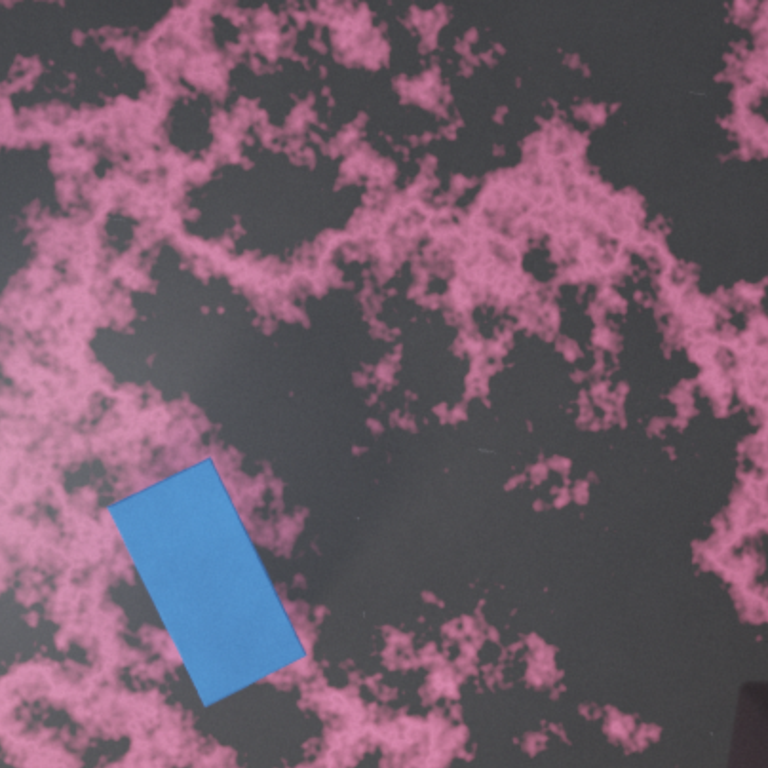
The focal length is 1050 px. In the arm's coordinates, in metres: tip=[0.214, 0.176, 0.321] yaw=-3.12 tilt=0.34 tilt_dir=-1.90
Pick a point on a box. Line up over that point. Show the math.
Box: at (208, 580)
Going straight down, the gripper lands at: (214, 586)
Gap right in the image ≈ -0.002 m
Gap up in the image ≈ 0.002 m
Image right, in the arm's axes = (cos(yaw), sin(yaw)) = (cos(-3.12), sin(-3.12)) = (-1.000, -0.022)
Image up, in the arm's axes = (-sin(yaw), cos(yaw)) = (0.022, -1.000)
Move = gap right * image right + gap up * image up = -0.002 * (-1.000, -0.022) + 0.002 * (0.022, -1.000) = (0.002, -0.002) m
Target = tip + move = (0.214, 0.176) + (0.002, -0.002) = (0.216, 0.174) m
Length of the move = sqrt(0.002^2 + (-0.002)^2) = 0.003 m
Lined up before moving (within 0.02 m)? 0.003 < 0.02, so yes
